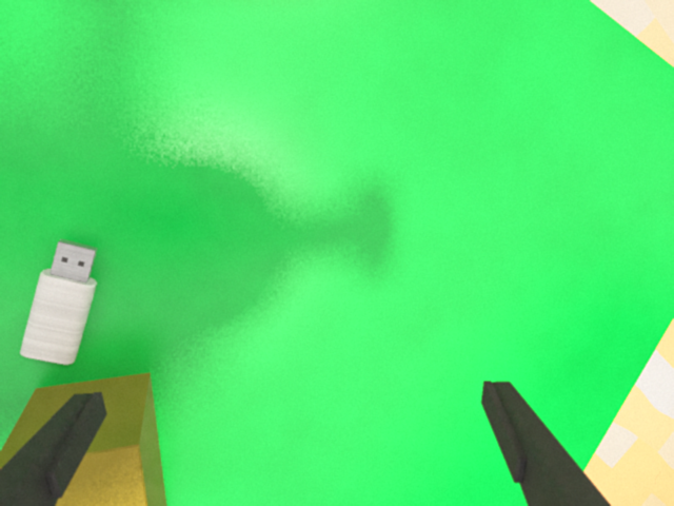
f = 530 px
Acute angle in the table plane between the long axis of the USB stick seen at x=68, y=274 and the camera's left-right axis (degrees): 70
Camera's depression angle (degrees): 69
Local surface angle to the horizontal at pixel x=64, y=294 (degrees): 0
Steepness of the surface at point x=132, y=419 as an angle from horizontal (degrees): 90
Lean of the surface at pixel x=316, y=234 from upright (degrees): 90
